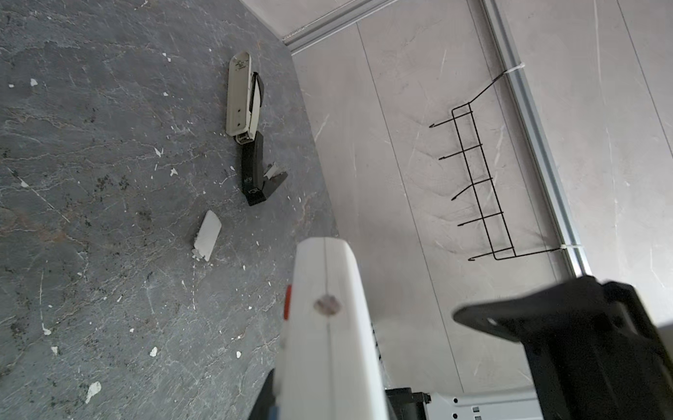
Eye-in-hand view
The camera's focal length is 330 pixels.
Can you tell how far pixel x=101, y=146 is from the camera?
approx. 275 millimetres
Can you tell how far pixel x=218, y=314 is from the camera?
approx. 356 millimetres
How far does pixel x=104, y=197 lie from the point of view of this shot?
approx. 266 millimetres
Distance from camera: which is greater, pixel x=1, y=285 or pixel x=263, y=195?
pixel x=263, y=195
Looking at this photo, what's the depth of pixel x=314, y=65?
approx. 877 millimetres
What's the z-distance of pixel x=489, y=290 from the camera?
approx. 774 millimetres
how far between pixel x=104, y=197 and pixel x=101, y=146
approx. 44 millimetres
